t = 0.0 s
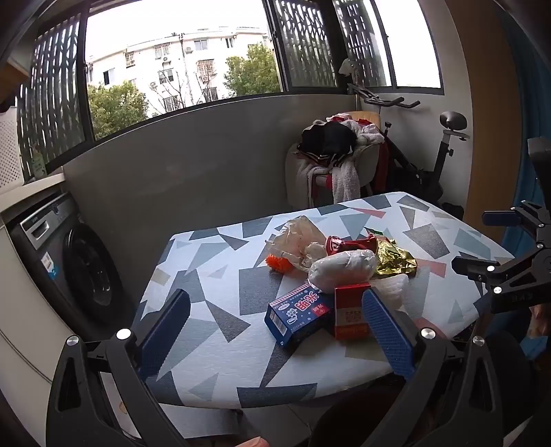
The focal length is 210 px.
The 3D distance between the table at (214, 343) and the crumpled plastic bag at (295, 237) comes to 27.6 cm.
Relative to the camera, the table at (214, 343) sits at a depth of 33.1 cm.
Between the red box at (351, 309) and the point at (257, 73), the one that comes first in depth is the red box at (351, 309).
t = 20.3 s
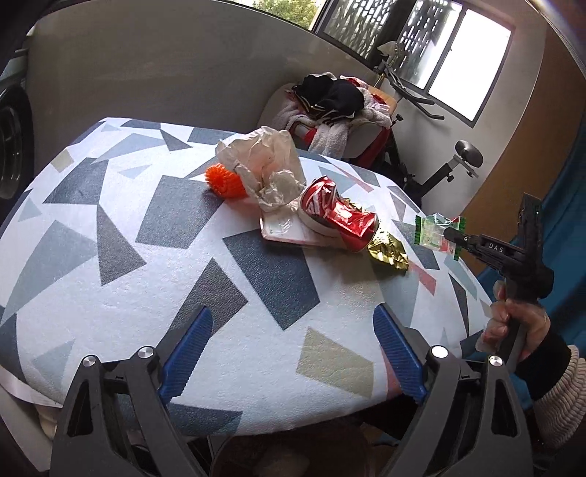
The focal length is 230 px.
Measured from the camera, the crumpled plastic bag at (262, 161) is 29.4 cm away.
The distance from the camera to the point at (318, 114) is 99.7 cm.
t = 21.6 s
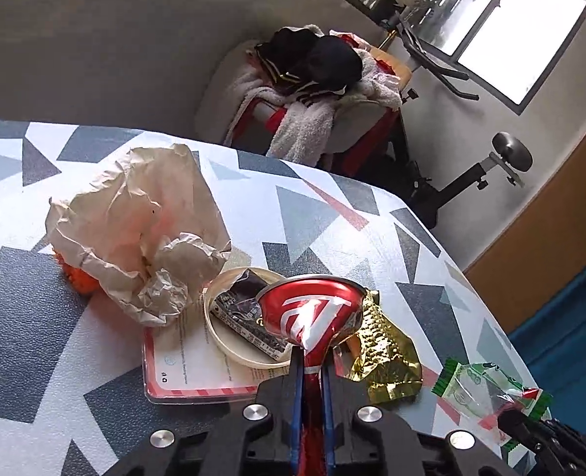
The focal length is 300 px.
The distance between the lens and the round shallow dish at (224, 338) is 19.5 cm.
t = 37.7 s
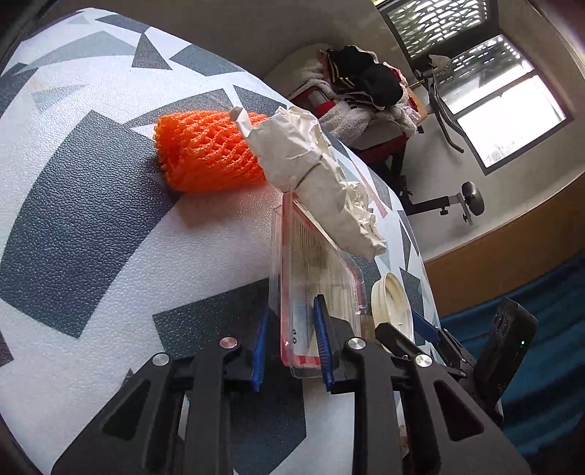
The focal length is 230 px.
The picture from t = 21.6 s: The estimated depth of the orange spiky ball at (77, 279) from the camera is 18.3 cm.
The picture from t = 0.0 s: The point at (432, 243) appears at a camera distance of 44.0 cm.
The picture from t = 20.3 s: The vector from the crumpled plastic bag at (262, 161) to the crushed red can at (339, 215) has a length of 12.8 cm.
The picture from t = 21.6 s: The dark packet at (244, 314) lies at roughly 21.1 cm from the camera.
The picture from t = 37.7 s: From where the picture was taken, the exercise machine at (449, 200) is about 104.1 cm away.
